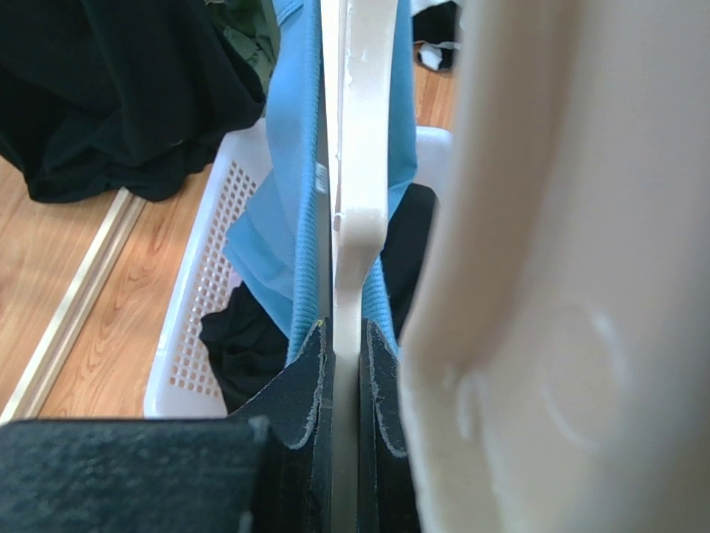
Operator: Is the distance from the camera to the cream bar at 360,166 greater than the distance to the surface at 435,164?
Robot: No
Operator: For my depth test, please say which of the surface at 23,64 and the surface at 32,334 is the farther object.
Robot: The surface at 32,334, by depth.
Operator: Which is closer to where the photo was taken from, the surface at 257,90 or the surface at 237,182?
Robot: That would be the surface at 257,90.
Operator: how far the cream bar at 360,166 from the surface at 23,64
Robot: 22.0 in or so.
